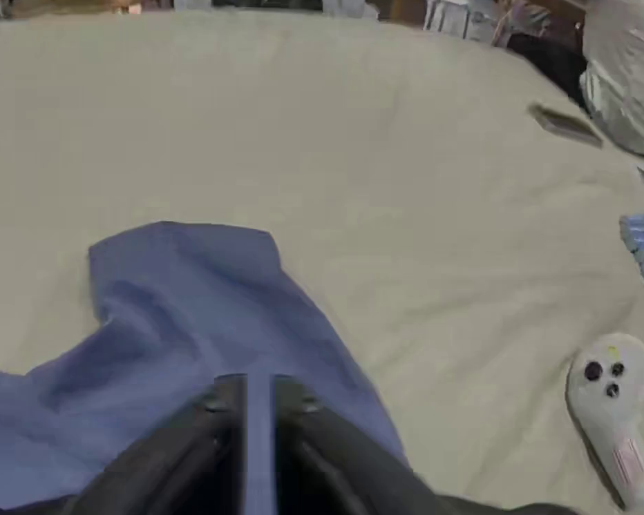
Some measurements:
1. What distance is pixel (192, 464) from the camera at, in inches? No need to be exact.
Around 3 in
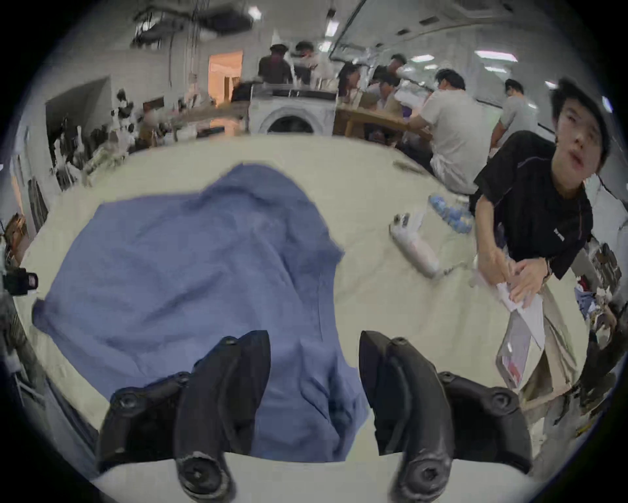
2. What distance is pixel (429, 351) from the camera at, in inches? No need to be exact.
Around 7 in
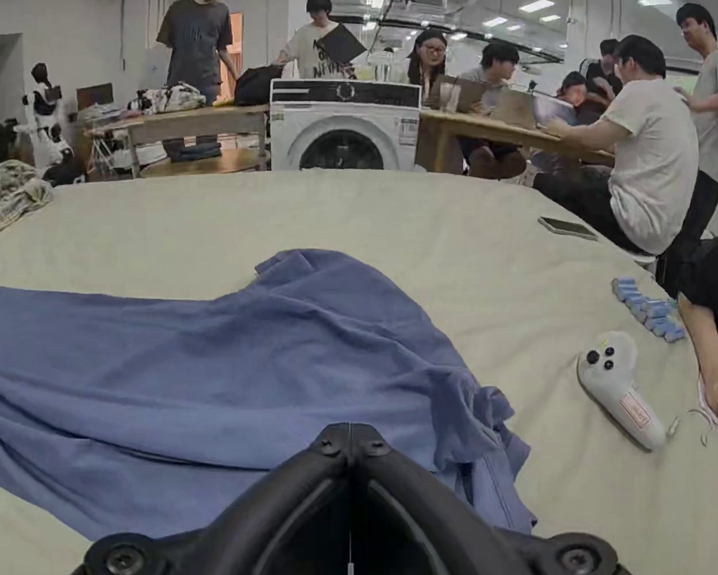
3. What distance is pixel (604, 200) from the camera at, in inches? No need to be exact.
Around 36 in
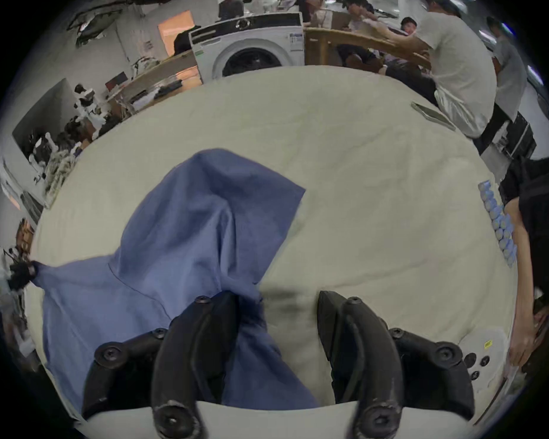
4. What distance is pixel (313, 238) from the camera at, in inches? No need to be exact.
Around 5 in
